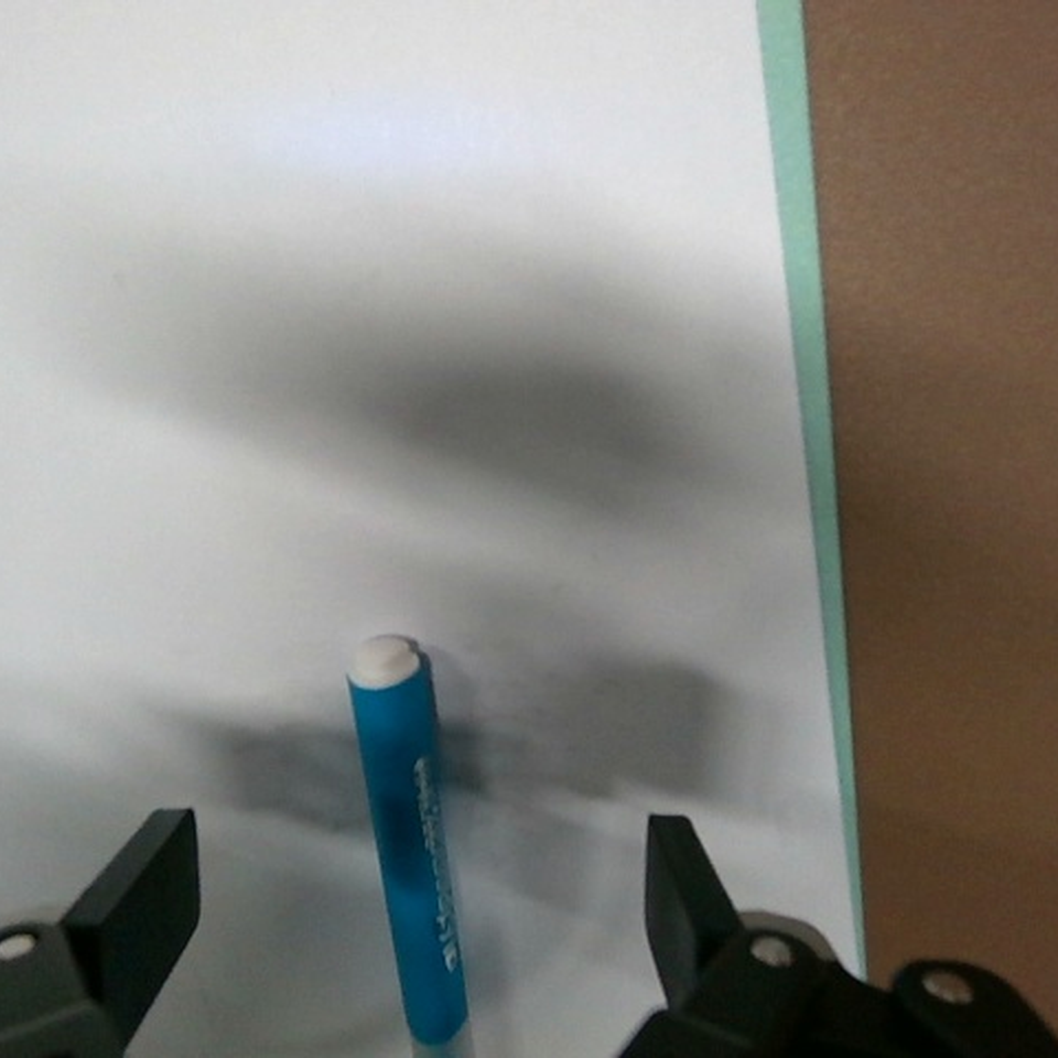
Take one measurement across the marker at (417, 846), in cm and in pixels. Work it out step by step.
Real size ≈ 1.5 cm
Endpoints: (376, 853), (446, 842)
Apparent size = sqrt((446 - 376)^2 + (853 - 842)^2) = 71 px
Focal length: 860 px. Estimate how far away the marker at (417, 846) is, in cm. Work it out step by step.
Depth = focal length * real size / apparent size = 860 * 1.5 / 71 = 18.2 cm
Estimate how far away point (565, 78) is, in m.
0.151
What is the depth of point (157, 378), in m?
0.171
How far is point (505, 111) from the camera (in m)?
0.153
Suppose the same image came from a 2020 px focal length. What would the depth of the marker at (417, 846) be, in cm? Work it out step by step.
Depth = focal length * real size / apparent size = 2020 * 1.5 / 71 = 42.7 cm
